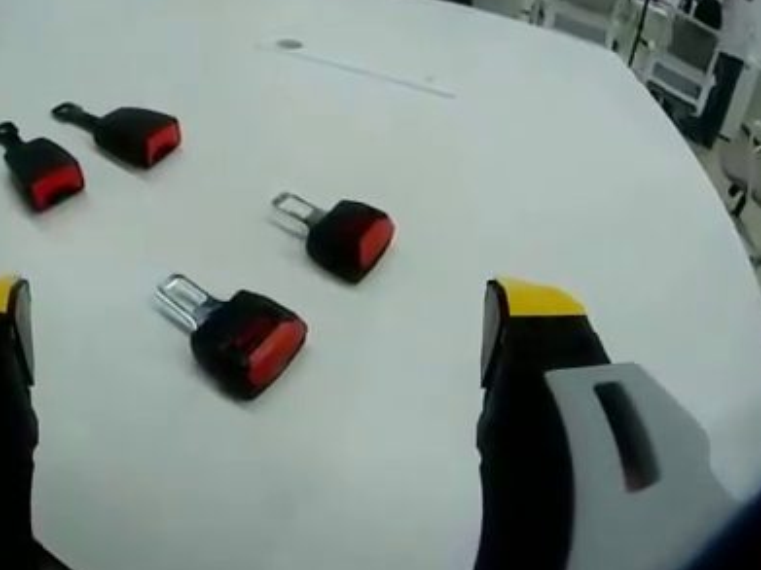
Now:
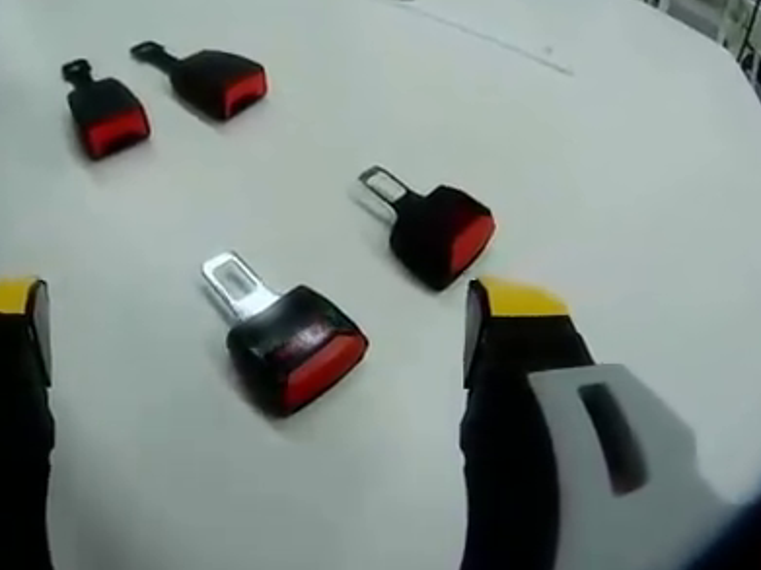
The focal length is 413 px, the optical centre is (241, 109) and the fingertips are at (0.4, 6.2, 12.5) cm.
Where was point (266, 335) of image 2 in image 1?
[224, 333]
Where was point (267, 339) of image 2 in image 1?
[225, 336]
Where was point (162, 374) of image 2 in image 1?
[138, 382]
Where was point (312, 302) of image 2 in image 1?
[255, 301]
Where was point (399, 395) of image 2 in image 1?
[339, 371]
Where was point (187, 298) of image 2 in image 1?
[146, 317]
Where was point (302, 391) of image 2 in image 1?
[262, 373]
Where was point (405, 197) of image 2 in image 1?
[313, 213]
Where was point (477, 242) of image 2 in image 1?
[380, 241]
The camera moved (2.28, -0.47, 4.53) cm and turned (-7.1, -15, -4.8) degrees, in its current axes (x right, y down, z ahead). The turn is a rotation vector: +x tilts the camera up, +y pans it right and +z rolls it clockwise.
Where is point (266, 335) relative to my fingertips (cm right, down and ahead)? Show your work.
In image 1: (224, 333)
Lens distortion: large, but it mostly cancels out here
With the camera's turn undone = (224, 333) rotated by (7.1, 15, 4.8) degrees = (315, 276)
Shift in y = 276 - 335 = -59 px
Pixels from centre = 276 - 109 = 167 px
Depth = (focal length · move down - pixels from centre · move ahead) / shift = (413 · (-0.47) - 167 · 4.53) / (-59) = (-194.11 - 756.51) / (-59) = -950.62 / (-59) = 16.1 cm
Right of the camera ≈ 1.1 cm
Down from the camera ≈ 9.9 cm
From the fingertips = (right, down, depth) - fingertips = (1.1, 9.9, 16.1) - (0.4, 6.2, 12.5) = (0.7, 3.7, 3.6) cm
Between the fingers? no
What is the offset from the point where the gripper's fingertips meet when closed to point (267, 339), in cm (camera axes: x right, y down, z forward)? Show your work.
In image 1: (225, 336)
Lens distortion: large, but it mostly cancels out here
With the camera's turn undone = (225, 336) rotated by (7.1, 15, 4.8) degrees = (316, 279)
Shift in y = 279 - 339 = -60 px
Pixels from centre = 279 - 109 = 170 px
Depth = (focal length · move down - pixels from centre · move ahead) / shift = (413 · (-0.47) - 170 · 4.53) / (-60) = (-194.11 - 770.1) / (-60) = -964.21 / (-60) = 16.1 cm
Right of the camera ≈ 1.1 cm
Down from the camera ≈ 10.1 cm
From the fingertips = (right, down, depth) - fingertips = (1.1, 10.1, 16.1) - (0.4, 6.2, 12.5) = (0.7, 3.9, 3.6) cm
Between the fingers? no
